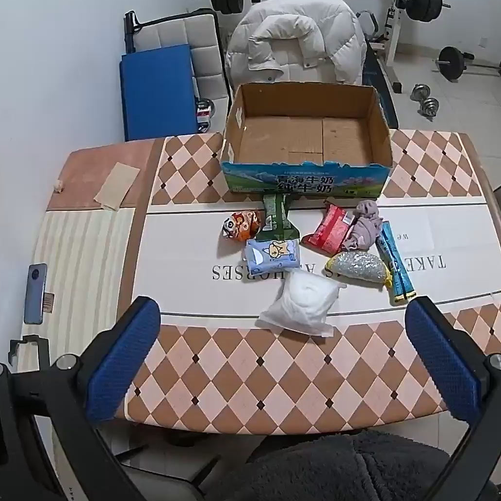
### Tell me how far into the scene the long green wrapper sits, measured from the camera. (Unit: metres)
0.553 m

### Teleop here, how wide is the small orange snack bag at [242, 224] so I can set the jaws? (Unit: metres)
0.071 m

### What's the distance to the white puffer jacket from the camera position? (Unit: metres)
1.057 m

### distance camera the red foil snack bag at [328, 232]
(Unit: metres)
0.553 m

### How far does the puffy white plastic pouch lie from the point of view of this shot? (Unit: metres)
0.469 m

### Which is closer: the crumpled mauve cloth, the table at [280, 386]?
the table

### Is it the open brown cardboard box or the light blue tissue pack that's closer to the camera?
the light blue tissue pack

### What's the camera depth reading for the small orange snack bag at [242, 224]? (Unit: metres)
0.553 m

